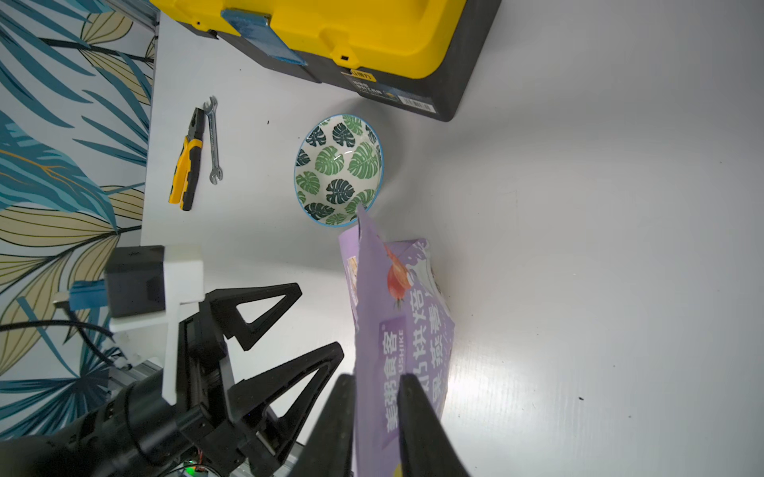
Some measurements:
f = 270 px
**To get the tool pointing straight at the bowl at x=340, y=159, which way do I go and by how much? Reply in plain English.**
Correction is 5.0 centimetres left and 1.1 centimetres up.

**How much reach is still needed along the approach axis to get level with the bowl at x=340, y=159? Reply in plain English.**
30.1 centimetres.

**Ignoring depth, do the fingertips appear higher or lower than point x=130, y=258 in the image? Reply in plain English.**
The fingertips are lower in the image.

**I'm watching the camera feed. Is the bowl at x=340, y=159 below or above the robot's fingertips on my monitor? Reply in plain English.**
The bowl at x=340, y=159 appears above the robot's fingertips in the picture.

